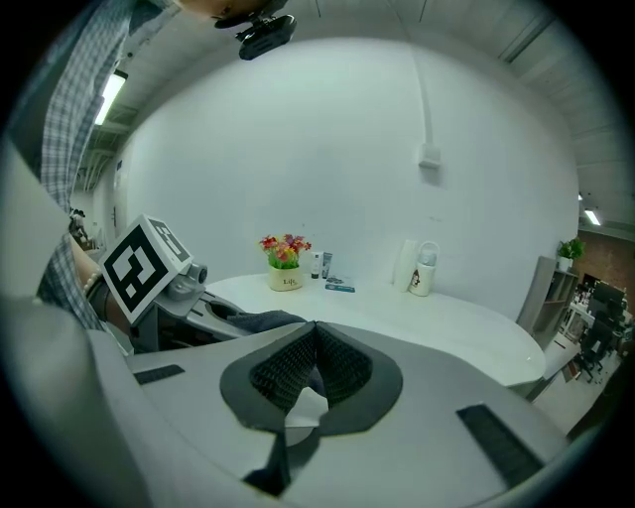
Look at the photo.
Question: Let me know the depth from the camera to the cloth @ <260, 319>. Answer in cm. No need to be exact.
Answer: Approximately 16cm.

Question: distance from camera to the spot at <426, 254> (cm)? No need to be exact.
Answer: Approximately 51cm.

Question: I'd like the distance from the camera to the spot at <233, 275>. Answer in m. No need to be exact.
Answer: Approximately 0.81m.

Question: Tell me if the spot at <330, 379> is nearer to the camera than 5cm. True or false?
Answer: False.

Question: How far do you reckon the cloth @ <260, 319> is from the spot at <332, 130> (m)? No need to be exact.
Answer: Approximately 0.74m.

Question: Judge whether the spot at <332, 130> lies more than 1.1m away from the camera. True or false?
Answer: False.

